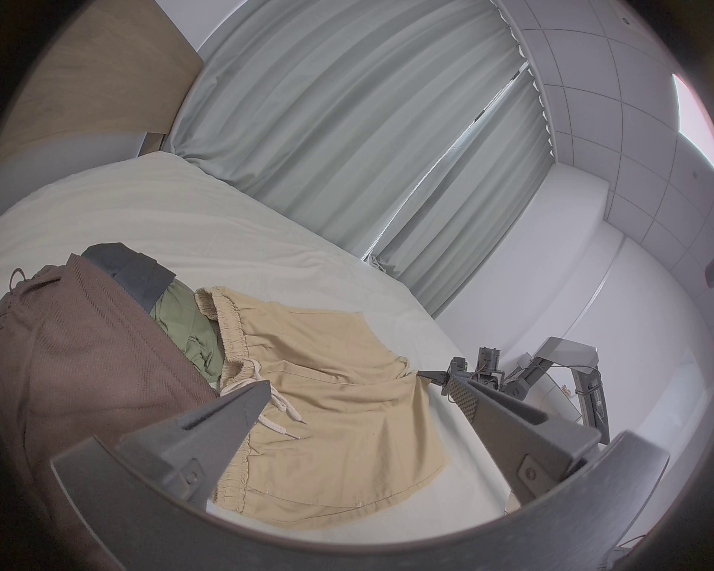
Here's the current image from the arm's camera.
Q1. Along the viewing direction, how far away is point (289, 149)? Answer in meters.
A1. 0.861 m

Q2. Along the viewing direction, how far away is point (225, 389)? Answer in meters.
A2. 0.177 m

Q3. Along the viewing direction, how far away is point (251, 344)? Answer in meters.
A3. 0.227 m

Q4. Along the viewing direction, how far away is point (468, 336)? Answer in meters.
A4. 1.967 m

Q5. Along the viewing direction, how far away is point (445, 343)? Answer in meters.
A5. 1.054 m

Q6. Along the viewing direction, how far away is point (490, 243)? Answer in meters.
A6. 1.844 m

